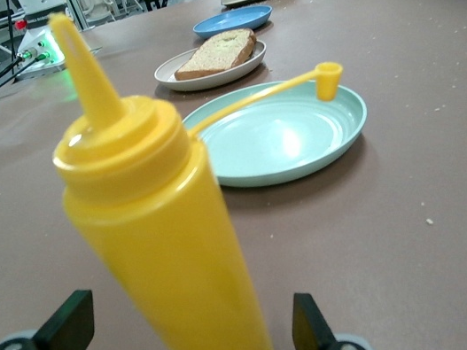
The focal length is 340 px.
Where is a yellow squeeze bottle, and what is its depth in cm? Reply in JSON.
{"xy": [143, 198], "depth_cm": 8.9}
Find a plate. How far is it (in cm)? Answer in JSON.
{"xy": [281, 138], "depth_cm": 35.8}
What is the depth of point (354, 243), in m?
0.232
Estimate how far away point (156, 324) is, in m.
0.124
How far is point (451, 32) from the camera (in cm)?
49.8
